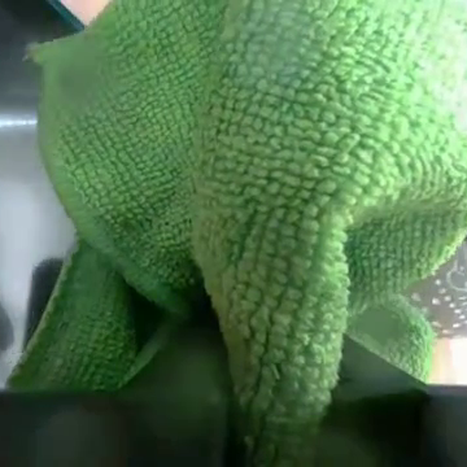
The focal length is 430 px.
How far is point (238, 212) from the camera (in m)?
0.07
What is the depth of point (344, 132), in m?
0.07
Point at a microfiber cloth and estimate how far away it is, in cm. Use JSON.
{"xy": [275, 131], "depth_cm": 6.7}
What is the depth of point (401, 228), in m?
0.08
